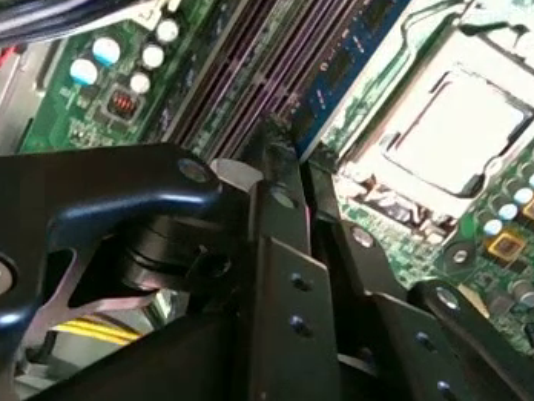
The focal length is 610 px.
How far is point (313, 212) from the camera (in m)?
0.133
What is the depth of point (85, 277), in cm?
10.5
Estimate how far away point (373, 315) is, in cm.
9.8
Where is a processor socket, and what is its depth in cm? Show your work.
Pixel: (471, 106)
Edge pixels: (379, 211), (513, 57)
Size in the image = √((513 − 379)² + (211 − 57)²) = 204 px
Physical size ≈ 6.4 cm
Depth = focal length × physical size ÷ size in the image = 610 × 6.4 ÷ 204 = 19.1 cm
